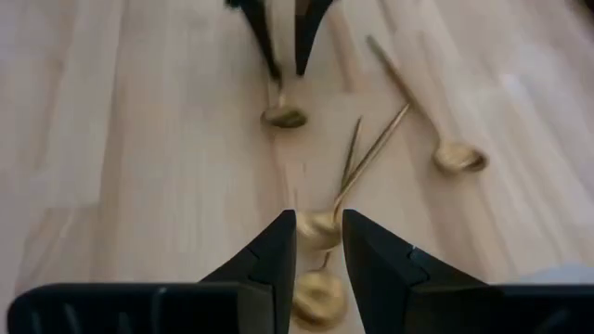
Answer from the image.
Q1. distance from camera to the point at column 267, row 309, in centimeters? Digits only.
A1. 4.9

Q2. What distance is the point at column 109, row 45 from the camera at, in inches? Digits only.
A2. 11.2

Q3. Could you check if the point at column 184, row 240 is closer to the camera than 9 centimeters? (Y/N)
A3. N.

